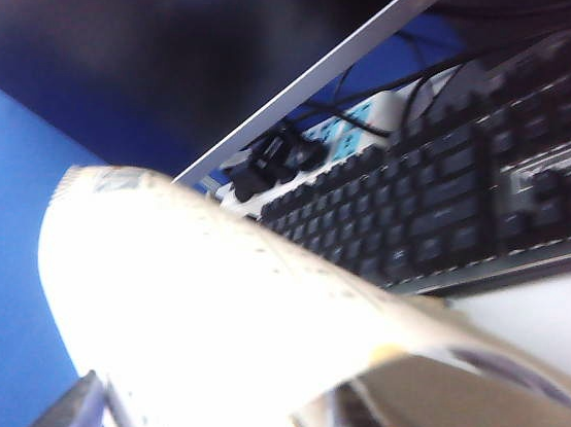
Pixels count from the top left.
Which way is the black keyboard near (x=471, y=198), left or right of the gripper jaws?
I'd say right.
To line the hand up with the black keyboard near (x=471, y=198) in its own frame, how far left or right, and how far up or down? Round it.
The gripper should go 13 centimeters right and 7 centimeters down.
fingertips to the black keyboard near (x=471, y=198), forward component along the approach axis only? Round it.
18 centimeters or so.
